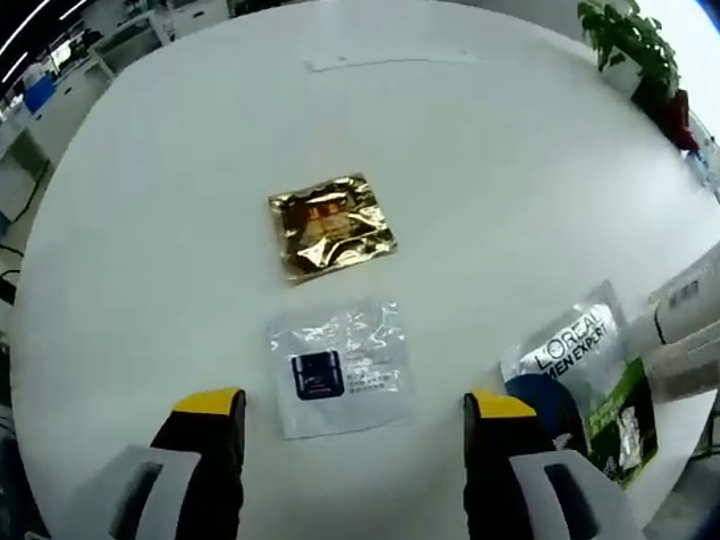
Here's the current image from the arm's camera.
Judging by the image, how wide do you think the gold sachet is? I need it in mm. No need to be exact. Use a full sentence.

The gold sachet is roughly 60 mm across.

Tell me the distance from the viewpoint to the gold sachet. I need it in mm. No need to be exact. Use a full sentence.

The distance from the camera to the gold sachet is 160 mm.

